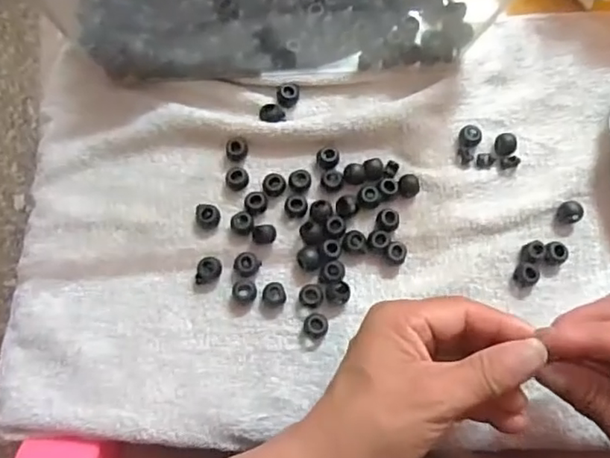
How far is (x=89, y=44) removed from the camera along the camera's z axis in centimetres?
35.9

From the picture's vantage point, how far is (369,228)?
389 mm

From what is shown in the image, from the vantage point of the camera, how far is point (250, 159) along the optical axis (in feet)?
1.32

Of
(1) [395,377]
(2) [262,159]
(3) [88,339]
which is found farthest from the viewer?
(2) [262,159]

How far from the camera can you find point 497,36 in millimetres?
433

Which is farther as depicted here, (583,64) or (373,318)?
(583,64)

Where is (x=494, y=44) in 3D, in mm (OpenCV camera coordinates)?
(140, -136, 426)

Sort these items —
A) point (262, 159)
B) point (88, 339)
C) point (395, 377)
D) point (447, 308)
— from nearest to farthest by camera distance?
point (395, 377)
point (447, 308)
point (88, 339)
point (262, 159)

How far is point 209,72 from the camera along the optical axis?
1.324 feet

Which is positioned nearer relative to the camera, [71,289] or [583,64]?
[71,289]

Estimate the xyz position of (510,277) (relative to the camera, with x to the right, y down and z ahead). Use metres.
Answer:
(0.137, 0.033, 0.386)

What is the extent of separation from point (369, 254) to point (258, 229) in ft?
0.25

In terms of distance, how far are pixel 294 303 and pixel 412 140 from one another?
0.14 m

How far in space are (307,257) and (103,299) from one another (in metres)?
0.13

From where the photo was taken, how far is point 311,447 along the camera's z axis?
27.7 cm

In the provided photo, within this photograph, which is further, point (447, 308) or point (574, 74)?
point (574, 74)

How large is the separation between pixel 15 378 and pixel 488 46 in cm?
39.2

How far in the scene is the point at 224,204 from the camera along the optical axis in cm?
39.0

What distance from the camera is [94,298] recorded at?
14.68 inches

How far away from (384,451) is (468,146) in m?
0.23

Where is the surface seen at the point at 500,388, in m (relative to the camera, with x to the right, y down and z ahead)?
(0.095, 0.077, 0.281)

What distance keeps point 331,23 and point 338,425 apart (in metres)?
0.29

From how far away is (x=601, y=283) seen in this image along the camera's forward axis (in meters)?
0.39
